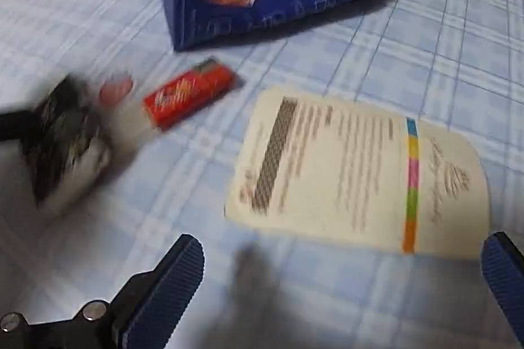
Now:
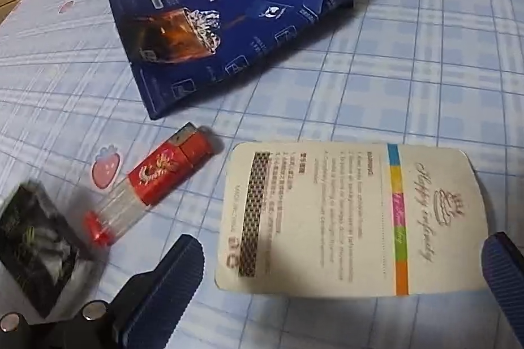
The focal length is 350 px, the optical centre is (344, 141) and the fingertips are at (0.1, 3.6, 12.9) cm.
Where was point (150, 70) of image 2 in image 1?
[190, 3]
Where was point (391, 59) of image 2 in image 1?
[414, 48]
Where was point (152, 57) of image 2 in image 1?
out of view
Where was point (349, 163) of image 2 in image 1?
[372, 124]
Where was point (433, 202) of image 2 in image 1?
[444, 174]
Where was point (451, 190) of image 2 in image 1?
[460, 167]
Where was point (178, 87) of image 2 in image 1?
[214, 24]
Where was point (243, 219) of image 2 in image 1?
[264, 154]
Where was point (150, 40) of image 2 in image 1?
out of view
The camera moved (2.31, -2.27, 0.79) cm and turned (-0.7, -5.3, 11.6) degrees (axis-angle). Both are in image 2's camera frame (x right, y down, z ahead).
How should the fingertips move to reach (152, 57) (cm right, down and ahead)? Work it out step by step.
In image 1: out of view, so can't triangulate
Depth: about 17.0 cm
Right of the camera: about -10.7 cm
Down from the camera: about -4.6 cm
From the fingertips = (right, down, depth) - fingertips = (-10.7, -4.6, 17.0) - (0.1, 3.6, 12.9) = (-10.8, -8.2, 4.1) cm
Between the fingers? no
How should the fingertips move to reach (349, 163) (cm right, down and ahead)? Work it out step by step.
In image 1: (372, 124)
Lens distortion: small
Corrected for the turn = (372, 124) rotated by (0.7, 5.3, -11.6) degrees = (400, 111)
Disparity in y = 111 - 163 = -52 px
Pixels from centre = 111 - 141 = -30 px
Depth = (focal length * move down - pixels from centre * move ahead) / disparity = (350 * (-2.27) - (-30) * 0.79) / (-52) = (-794.5 - (-23.7)) / (-52) = -770.8 / (-52) = 14.8 cm
Right of the camera = (x - centre x) * depth / focal length = (349 - 344) * 14.8 / 350 = 0.2 cm
Down from the camera = (y - centre y) * depth / focal length = (163 - 141) * 14.8 / 350 = 0.9 cm
From the fingertips = (right, down, depth) - fingertips = (0.2, 0.9, 14.8) - (0.1, 3.6, 12.9) = (0.1, -2.7, 1.9) cm
Between the fingers? no
